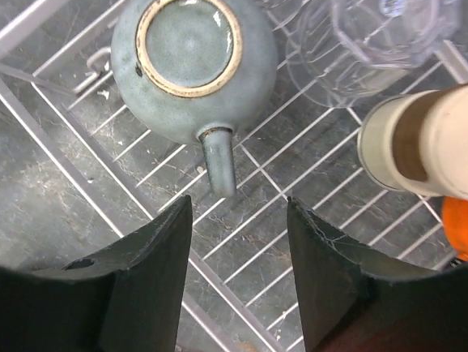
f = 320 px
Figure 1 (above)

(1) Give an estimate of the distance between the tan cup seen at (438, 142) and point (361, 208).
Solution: 143 millimeters.
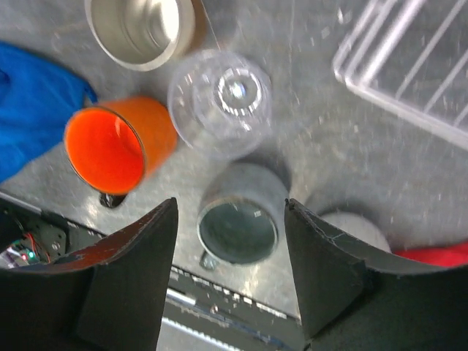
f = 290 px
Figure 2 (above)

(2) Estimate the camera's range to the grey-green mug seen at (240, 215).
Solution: 314 millimeters.
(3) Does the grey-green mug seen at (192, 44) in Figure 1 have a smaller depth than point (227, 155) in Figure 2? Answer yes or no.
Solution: Yes.
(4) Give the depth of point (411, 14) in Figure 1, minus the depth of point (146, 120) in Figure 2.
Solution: -122 millimeters.
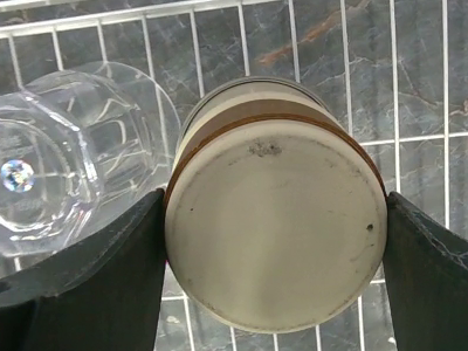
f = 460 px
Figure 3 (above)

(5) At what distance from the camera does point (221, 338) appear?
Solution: 345 millimeters.
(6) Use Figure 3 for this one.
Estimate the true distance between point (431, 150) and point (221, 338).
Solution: 203 millimeters.
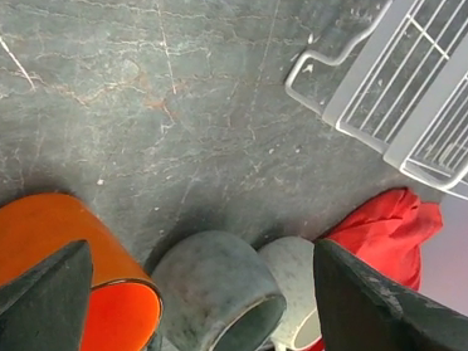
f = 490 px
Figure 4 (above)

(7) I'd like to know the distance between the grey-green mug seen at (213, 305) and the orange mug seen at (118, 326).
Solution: 74 millimeters.
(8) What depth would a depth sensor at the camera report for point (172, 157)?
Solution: 336 millimeters.
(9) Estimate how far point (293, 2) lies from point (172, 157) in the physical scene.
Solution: 130 millimeters.
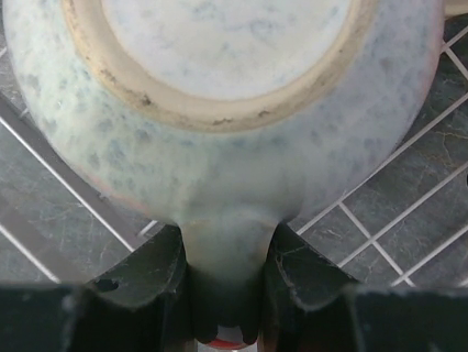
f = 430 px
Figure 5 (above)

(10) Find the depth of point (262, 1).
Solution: 65 millimeters.
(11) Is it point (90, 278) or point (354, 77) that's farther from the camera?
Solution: Point (90, 278).
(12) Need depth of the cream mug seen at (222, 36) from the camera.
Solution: 65 millimeters.
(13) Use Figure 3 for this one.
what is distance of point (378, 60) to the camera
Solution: 277 millimeters.
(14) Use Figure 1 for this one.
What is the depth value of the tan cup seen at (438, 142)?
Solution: 166 millimeters.
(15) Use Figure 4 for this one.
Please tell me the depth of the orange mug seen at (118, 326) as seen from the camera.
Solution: 285 millimeters.
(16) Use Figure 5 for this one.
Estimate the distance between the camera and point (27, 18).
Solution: 71 millimeters.
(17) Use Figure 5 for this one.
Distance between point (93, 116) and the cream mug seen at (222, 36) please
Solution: 26 millimeters.
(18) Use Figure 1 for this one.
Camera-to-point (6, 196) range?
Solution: 296 millimeters.
